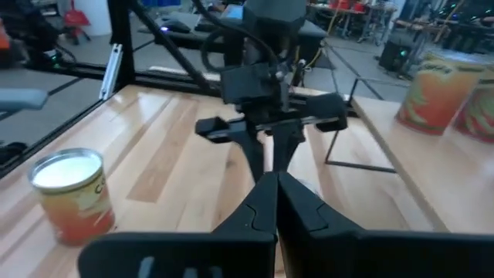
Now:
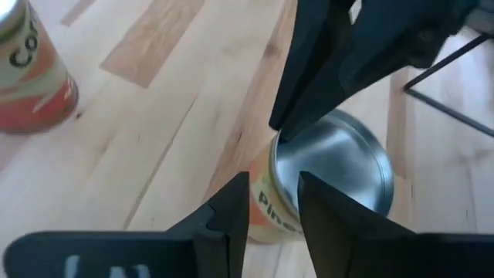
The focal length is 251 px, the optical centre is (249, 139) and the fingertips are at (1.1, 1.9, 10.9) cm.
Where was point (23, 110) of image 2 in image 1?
[89, 223]
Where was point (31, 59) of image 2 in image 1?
[101, 190]
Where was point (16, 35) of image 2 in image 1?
[97, 179]
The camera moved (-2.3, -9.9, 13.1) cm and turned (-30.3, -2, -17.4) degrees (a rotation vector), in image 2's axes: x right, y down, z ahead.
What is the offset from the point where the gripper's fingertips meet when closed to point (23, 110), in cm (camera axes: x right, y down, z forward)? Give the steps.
Match in image 1: (89, 223)
Lens distortion: small
Corrected for the turn = (89, 223) rotated by (30.3, 2, 17.4) degrees = (101, 38)
Disparity in x = 101 - 23 = 78 px
Pixels from centre = 101 - 249 = -148 px
Depth = (focal length * move right - pixels from centre * move ahead) / disparity = (251 * (-2.3) - (-148) * 13.1) / 78 = (-577.3 - (-1938.8)) / 78 = 1361.5 / 78 = 17.5 cm
Right of the camera ≈ -16.0 cm
Down from the camera ≈ -2.1 cm
From the fingertips = (right, down, depth) - fingertips = (-16.0, -2.1, 17.5) - (1.1, 1.9, 10.9) = (-17.1, -4.0, 6.6) cm
Would the fingertips close on that exact spot? no
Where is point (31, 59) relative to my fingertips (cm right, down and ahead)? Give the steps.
Match in image 1: (101, 190)
Lens distortion: small
Corrected for the turn = (101, 190) rotated by (30.3, 2, 17.4) degrees = (113, 6)
Disparity in x = 113 - 31 = 82 px
Pixels from centre = 113 - 249 = -136 px
Depth = (focal length * move right - pixels from centre * move ahead) / disparity = (251 * (-2.3) - (-136) * 13.1) / 82 = (-577.3 - (-1781.6)) / 82 = 1204.3 / 82 = 14.7 cm
Right of the camera ≈ -13.0 cm
Down from the camera ≈ -4.7 cm
From the fingertips = (right, down, depth) - fingertips = (-13.0, -4.7, 14.7) - (1.1, 1.9, 10.9) = (-14.1, -6.6, 3.8) cm
Would the fingertips close on that exact spot? no
